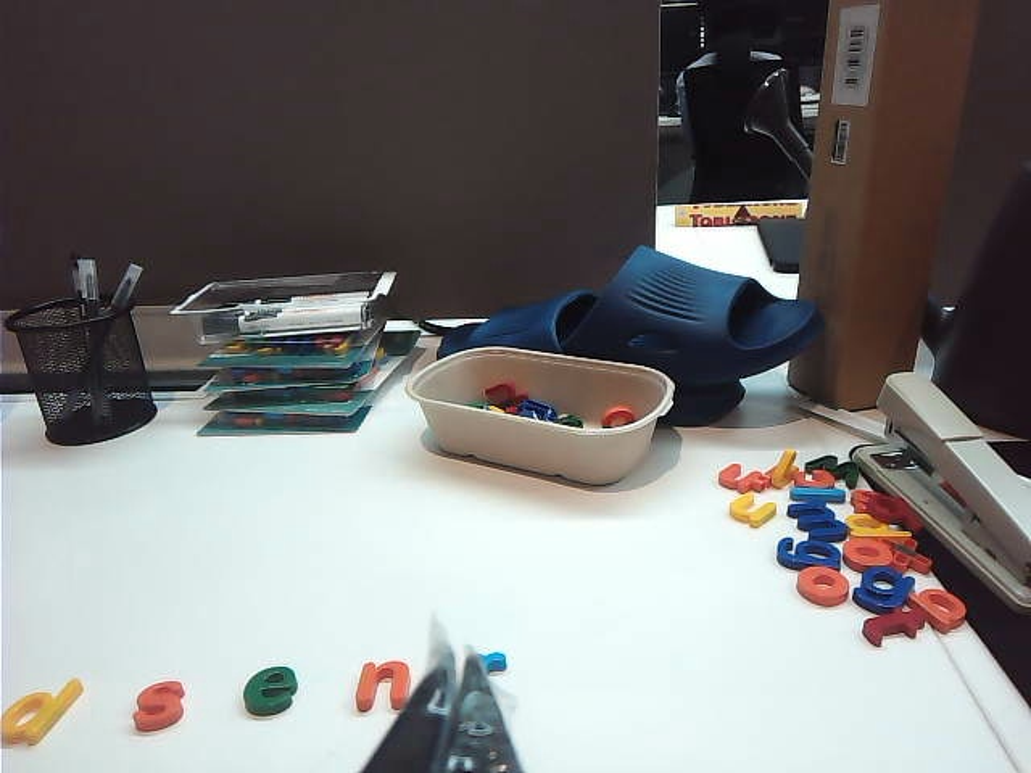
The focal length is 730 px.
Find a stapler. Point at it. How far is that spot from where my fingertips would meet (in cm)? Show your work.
Where the fingertips would meet: at (456, 669), depth ≈ 9.6 cm
Stapler: at (936, 462), depth ≈ 41.2 cm
Forward = object depth - fingertip depth = 41.2 - 9.6 = 31.6 cm
Right of the fingertips ≈ 24.0 cm
Down from the fingertips ≈ 0.7 cm
Total distance = √(forward² + right² + down²) = √(31.6² + 24.0² + 0.7²) = 39.7 cm
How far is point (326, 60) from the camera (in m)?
0.664
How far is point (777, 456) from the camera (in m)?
0.505
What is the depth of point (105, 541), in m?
0.452
